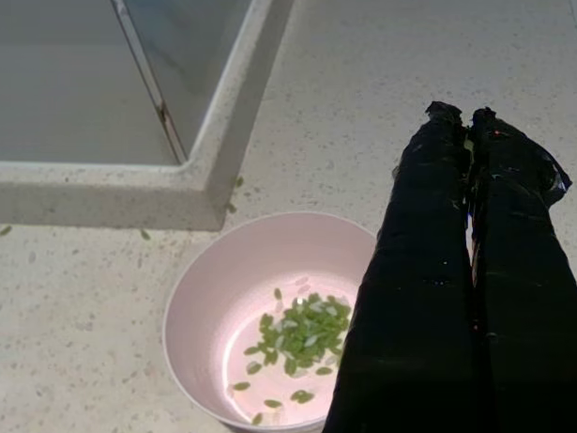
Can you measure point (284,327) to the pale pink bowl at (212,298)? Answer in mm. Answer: About 42 mm.
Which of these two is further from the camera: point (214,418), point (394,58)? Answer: Point (394,58) is farther.
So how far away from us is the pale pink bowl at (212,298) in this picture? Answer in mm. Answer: It's about 342 mm away.
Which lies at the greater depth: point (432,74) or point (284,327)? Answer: My answer is point (432,74).
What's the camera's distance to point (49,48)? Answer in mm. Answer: Its depth is about 329 mm.
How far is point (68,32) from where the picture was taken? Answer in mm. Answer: It's about 318 mm away.
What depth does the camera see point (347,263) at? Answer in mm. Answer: The depth is 343 mm.
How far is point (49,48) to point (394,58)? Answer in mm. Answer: It's about 260 mm.
